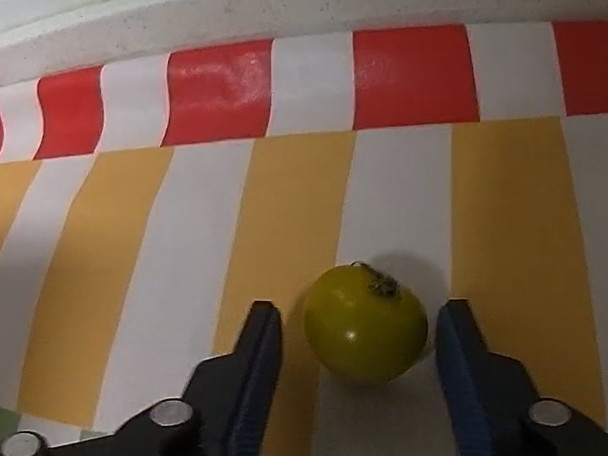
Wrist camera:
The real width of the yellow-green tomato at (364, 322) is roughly 0.030 m.
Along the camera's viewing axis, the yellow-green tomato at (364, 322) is 0.110 m out.
